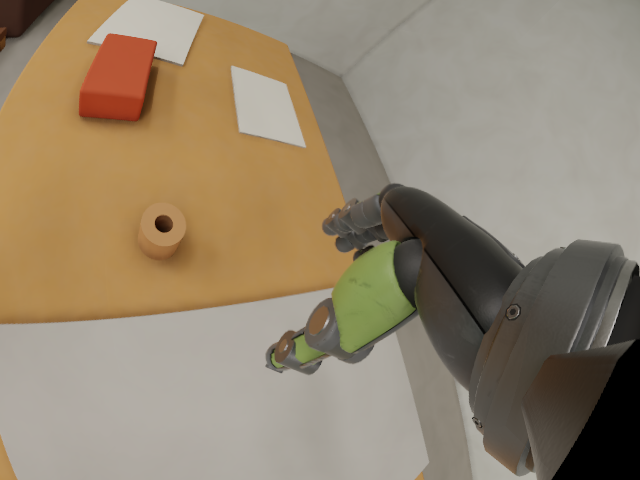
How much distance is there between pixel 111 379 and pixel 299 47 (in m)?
3.307

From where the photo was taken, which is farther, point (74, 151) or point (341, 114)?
point (341, 114)

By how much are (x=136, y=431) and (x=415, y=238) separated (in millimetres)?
397

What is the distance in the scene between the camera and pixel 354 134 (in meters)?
2.649

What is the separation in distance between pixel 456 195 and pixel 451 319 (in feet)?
8.110

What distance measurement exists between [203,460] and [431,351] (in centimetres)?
219.4

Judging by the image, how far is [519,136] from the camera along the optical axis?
172.6 cm

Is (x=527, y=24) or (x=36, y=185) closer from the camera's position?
(x=36, y=185)

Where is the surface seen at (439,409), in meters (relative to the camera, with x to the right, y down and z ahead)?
(1.002, 1.421, 1.845)

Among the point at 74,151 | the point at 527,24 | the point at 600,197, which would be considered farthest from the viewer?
the point at 527,24

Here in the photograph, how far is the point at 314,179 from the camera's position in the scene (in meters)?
0.693

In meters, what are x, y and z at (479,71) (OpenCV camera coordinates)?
(1.472, -1.555, 1.898)

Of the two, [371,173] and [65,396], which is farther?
[371,173]

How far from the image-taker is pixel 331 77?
9.751ft

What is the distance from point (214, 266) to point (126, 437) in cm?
30.5

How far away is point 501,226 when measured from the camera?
6.245 feet

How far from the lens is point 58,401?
0.185m

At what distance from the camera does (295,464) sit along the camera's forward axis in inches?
13.76

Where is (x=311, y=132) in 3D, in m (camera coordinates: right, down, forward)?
(-0.025, -0.320, 0.775)

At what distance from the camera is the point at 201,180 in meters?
0.477

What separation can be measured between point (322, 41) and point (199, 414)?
336.8 cm

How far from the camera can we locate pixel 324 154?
30.32 inches

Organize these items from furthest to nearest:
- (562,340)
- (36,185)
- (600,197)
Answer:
(600,197), (36,185), (562,340)
